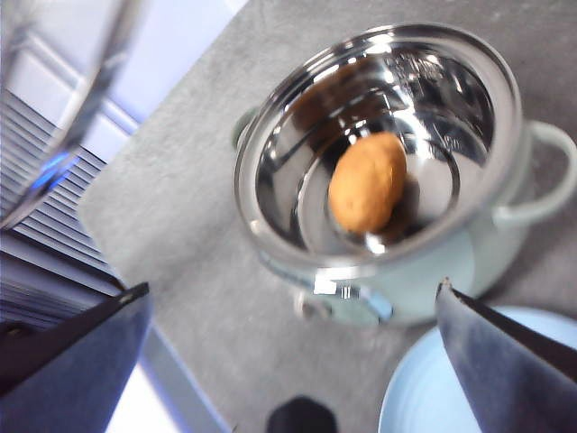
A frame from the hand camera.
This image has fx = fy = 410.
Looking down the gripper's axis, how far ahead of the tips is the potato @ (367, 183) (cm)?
21.1 centimeters
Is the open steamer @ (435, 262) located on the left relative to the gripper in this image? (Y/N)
N
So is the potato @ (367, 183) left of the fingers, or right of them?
Right
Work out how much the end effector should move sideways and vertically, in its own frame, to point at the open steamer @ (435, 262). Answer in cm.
Right 9.3 centimeters; down 5.5 centimeters
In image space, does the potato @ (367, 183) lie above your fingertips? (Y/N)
Y
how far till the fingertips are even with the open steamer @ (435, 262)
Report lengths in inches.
5.0 inches
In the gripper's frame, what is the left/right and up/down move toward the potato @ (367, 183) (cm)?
Right 6.1 centimeters; down 2.6 centimeters
